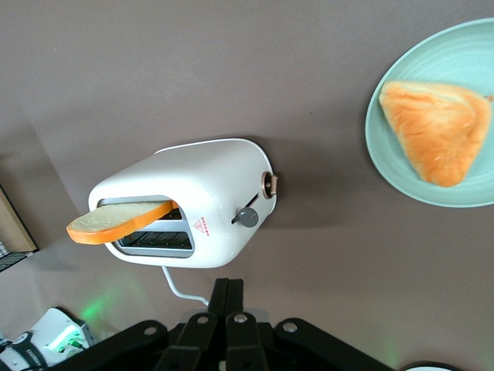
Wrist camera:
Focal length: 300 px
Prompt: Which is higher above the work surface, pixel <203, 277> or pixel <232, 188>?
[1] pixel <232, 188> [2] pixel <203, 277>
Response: 1

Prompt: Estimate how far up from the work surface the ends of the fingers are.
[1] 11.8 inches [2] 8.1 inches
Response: 1

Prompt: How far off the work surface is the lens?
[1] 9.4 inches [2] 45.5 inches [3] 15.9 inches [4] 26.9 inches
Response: 3

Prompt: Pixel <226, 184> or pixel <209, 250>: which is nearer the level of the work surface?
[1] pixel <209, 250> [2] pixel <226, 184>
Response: 2

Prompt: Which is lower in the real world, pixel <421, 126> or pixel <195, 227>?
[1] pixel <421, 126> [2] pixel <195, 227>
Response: 1

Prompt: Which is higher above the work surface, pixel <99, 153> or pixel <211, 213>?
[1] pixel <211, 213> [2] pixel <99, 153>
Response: 1

